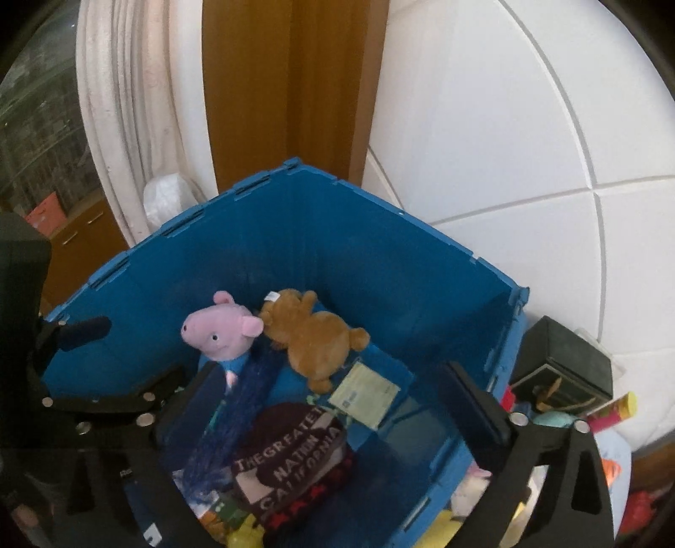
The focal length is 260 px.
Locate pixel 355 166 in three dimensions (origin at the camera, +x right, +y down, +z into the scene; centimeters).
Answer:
(4.5, -23.6, 46.5)

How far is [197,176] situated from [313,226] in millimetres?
973

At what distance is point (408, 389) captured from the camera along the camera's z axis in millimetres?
477

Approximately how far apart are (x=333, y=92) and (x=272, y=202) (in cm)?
22.1

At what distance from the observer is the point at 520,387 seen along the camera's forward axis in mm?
416

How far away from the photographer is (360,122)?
0.389 meters

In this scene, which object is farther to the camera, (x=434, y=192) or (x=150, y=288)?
(x=434, y=192)

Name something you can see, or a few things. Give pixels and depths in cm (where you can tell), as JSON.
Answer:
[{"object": "dark box", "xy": [561, 371]}, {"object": "yellow-capped tube", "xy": [612, 407]}, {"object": "dark knit cap", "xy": [291, 460], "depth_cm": 30.5}]

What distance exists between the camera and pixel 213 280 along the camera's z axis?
376mm

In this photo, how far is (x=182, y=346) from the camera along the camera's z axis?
0.379 m

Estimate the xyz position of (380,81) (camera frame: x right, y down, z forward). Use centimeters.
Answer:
(9.3, -40.3, 38.3)

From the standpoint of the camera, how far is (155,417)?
0.064 metres

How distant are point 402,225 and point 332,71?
0.943ft

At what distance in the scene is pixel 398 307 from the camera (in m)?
0.435

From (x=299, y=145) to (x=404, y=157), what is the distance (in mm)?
214

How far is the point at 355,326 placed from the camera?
55.3 cm

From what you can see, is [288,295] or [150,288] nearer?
[150,288]

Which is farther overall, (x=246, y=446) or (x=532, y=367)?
(x=532, y=367)
